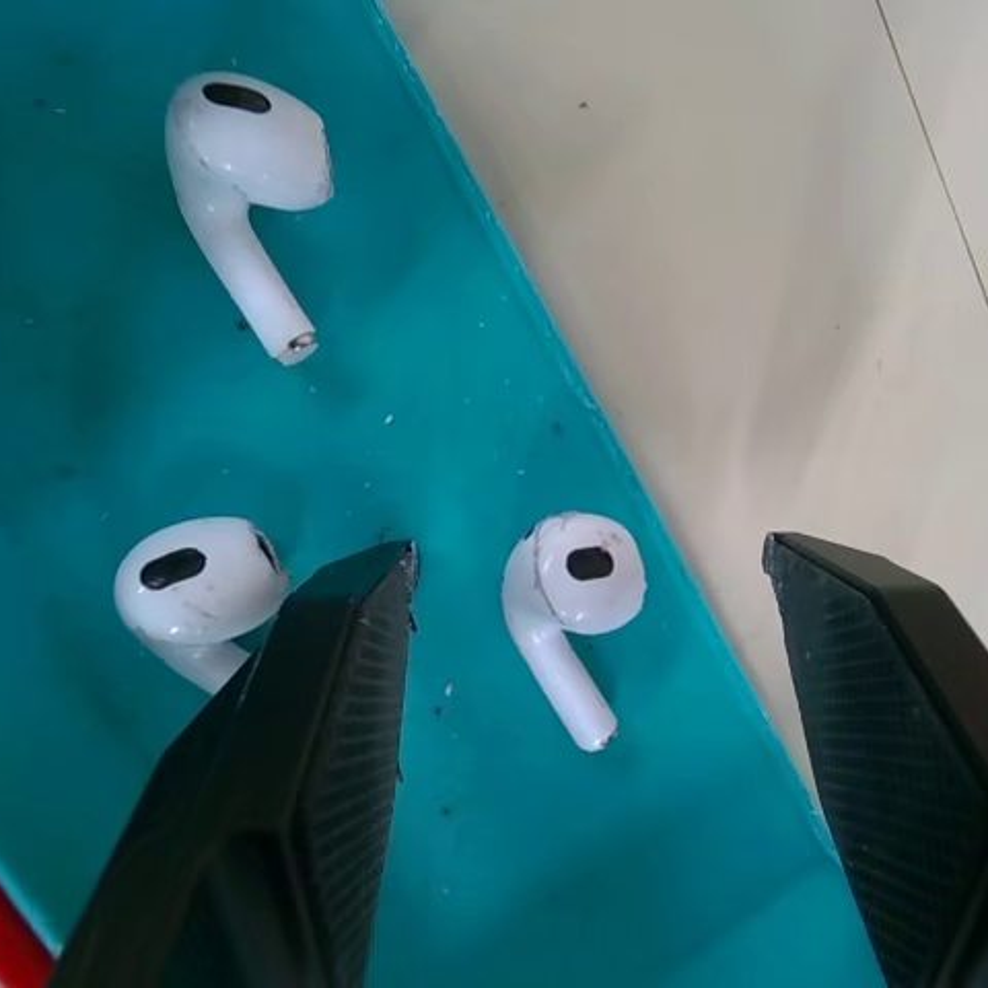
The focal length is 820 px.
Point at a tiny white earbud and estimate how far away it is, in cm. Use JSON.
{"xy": [200, 581], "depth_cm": 10.0}
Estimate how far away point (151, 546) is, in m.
0.10
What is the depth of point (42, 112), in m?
0.11
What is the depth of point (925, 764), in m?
0.07
